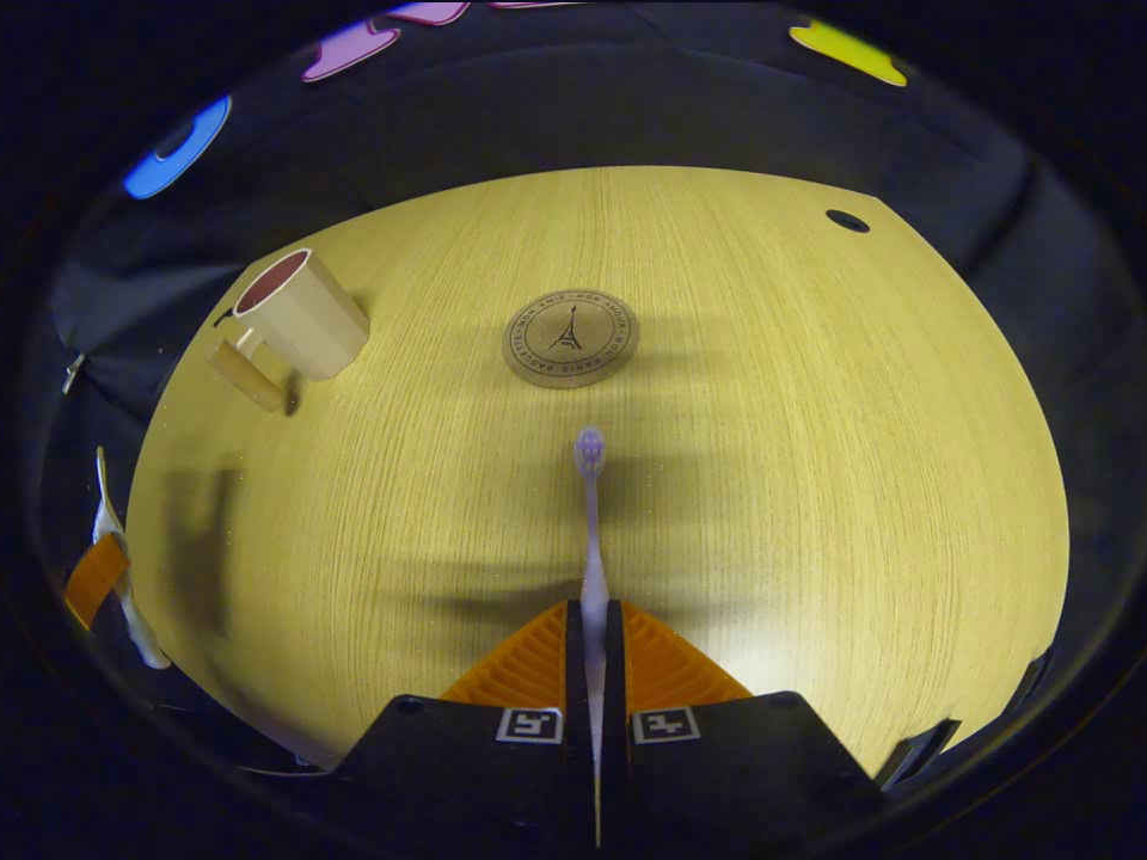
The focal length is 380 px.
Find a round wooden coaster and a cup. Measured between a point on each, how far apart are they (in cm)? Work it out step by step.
Round wooden coaster: pixel (574, 332), depth ≈ 24.8 cm
Cup: pixel (298, 312), depth ≈ 19.8 cm
Gap in the image plane ≈ 19.2 cm
Depth gap = 24.8 - 19.8 = 5.0 cm
Distance = sqrt(gap in the image plane^2 + depth gap^2) = sqrt(19.2^2 + 5.0^2) = 19.8 cm
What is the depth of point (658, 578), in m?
0.175
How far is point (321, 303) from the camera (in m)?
0.214
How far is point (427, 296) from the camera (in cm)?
29.2
